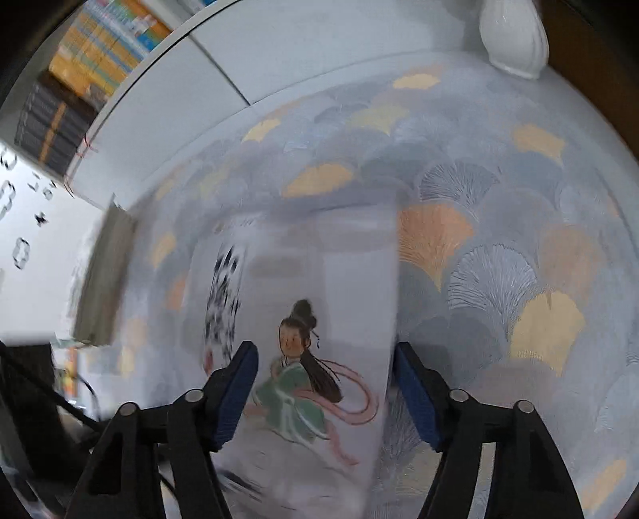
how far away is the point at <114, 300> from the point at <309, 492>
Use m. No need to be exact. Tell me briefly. Just about 0.35 meters.
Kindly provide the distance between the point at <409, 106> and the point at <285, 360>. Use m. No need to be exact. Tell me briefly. Close to 0.22 meters.
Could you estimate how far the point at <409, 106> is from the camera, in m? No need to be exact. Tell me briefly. Approximately 0.17 meters.
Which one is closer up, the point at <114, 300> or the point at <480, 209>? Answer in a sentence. The point at <480, 209> is nearer the lens.
